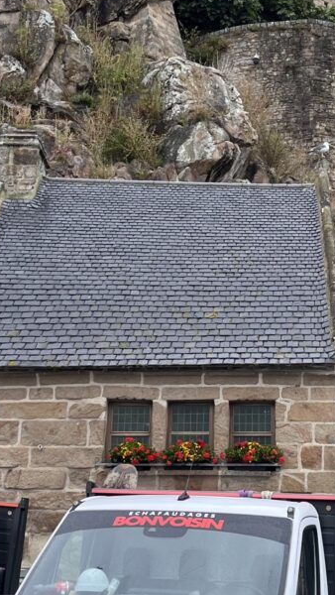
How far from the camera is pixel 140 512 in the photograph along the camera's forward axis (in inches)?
261

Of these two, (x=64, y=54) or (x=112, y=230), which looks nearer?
(x=112, y=230)

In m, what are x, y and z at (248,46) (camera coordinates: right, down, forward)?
(2.67, -8.32, 33.24)

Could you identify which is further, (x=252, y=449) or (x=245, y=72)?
(x=245, y=72)

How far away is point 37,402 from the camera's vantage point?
1313cm

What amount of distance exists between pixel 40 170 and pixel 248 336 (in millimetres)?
5693

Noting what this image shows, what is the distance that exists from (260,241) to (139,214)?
2093 mm

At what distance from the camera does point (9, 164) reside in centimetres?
1694

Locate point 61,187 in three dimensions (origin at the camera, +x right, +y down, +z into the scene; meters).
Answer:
(-1.79, -1.87, 17.37)

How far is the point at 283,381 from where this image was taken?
42.1 feet

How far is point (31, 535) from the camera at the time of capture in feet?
42.0

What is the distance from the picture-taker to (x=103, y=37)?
27.8 meters

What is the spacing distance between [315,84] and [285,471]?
72.9 ft

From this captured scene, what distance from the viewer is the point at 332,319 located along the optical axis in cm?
1320

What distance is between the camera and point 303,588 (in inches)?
247

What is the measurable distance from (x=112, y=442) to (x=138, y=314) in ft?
5.92

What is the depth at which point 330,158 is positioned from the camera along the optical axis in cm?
3175

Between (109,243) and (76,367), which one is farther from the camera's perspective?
(109,243)

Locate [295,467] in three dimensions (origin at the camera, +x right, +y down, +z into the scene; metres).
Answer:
(1.59, 2.11, 12.59)

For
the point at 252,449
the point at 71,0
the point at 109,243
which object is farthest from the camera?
the point at 71,0

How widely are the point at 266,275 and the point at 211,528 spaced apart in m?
8.46

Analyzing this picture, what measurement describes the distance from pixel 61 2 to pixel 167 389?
16699 mm

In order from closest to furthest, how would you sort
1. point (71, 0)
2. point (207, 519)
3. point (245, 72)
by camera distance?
point (207, 519) → point (71, 0) → point (245, 72)
